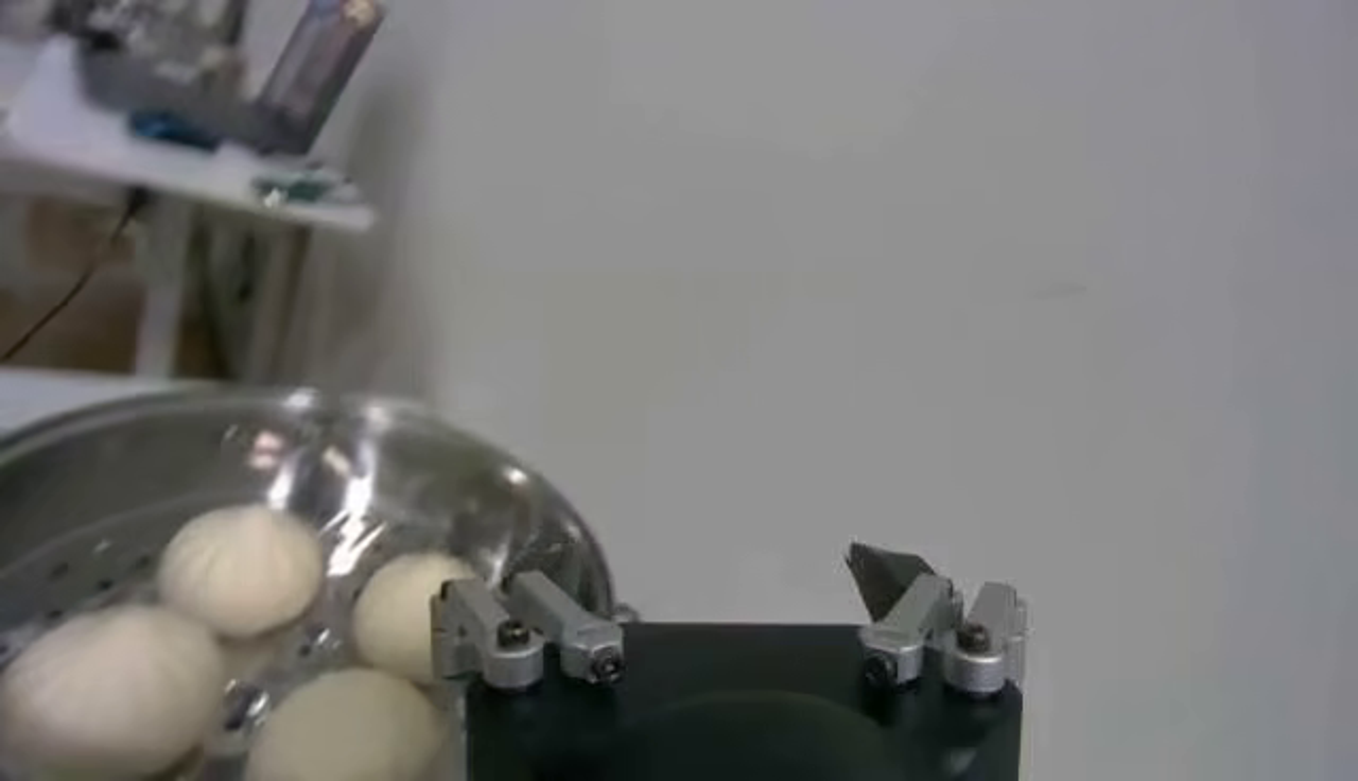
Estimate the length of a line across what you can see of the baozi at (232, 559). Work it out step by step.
Real span ≈ 7.4 cm
Edge pixels: (181, 530), (307, 604)
Span in pixels = √((307 - 181)² + (604 - 530)²) = 146 px
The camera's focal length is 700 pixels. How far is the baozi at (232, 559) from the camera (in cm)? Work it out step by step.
Depth = focal length × real span / span in pixels = 700 × 7.4 / 146 = 35.5 cm
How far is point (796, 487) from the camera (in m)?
0.50
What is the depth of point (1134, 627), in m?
0.33
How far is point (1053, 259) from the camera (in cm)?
37.7
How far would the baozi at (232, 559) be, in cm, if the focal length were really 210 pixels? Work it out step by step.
Depth = focal length × real span / span in pixels = 210 × 7.4 / 146 = 10.6 cm
